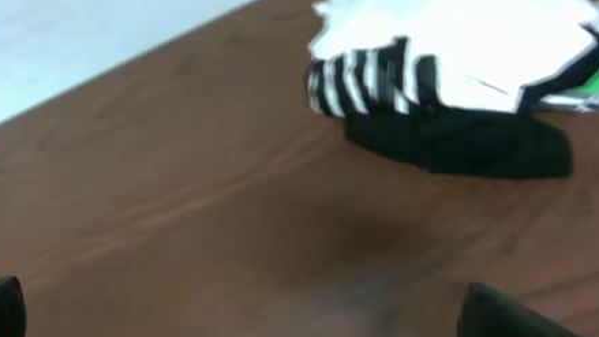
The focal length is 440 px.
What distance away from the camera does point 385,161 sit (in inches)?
18.59

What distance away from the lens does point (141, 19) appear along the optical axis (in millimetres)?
654

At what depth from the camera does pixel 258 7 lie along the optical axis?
696mm

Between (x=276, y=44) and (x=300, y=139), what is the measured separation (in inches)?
7.38

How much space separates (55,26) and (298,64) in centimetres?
36.5

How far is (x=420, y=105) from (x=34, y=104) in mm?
611

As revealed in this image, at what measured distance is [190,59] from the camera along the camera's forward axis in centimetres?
65.8

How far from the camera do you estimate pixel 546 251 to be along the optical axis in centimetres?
38.7

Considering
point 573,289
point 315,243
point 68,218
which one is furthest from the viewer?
point 68,218

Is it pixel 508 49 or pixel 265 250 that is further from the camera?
pixel 265 250

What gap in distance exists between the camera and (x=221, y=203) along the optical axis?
0.486 m

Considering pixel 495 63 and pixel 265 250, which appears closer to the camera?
pixel 495 63

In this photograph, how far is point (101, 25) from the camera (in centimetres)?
63.6

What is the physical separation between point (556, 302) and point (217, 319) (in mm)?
274

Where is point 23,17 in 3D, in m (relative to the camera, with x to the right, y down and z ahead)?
(-0.395, -0.218, 0.581)

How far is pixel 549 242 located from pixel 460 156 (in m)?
0.096

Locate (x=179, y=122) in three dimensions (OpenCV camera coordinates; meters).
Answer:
(-0.162, -0.062, 0.580)

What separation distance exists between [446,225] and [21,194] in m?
0.533

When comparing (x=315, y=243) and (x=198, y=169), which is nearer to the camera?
(x=315, y=243)

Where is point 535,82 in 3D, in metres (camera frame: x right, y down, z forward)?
(0.188, -0.070, 0.380)

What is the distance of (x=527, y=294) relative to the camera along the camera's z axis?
0.371 m

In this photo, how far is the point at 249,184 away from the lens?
0.493m

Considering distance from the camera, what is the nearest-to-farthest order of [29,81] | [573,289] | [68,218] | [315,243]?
[573,289]
[315,243]
[68,218]
[29,81]
